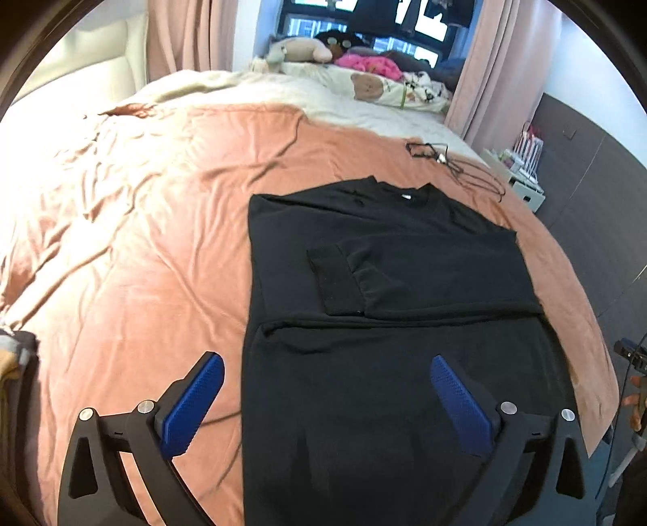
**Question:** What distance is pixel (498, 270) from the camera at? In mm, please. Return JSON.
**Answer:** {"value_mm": 399}

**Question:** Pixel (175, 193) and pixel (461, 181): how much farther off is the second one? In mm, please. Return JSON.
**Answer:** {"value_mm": 222}

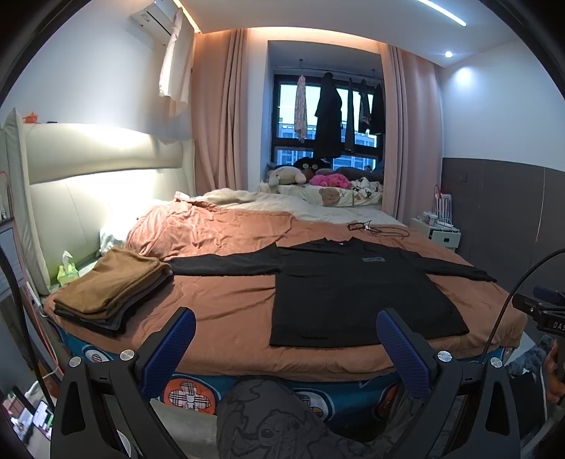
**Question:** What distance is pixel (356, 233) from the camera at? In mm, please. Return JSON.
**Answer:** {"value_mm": 1151}

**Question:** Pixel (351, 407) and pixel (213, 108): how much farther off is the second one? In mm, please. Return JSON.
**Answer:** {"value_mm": 1233}

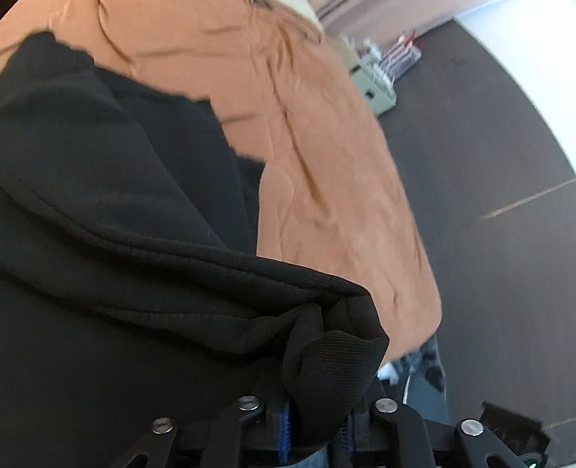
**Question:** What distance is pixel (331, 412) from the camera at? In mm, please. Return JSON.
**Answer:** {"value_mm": 70}

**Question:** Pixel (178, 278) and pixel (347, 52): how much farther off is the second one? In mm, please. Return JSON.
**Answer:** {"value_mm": 1141}

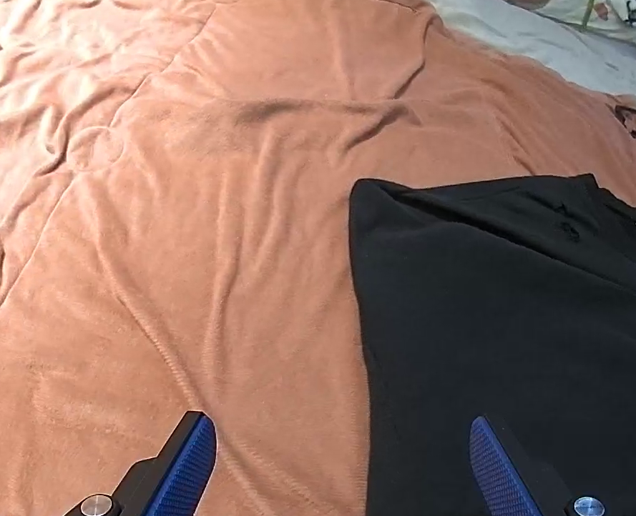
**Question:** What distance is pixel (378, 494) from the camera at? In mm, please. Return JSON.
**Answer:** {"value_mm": 185}

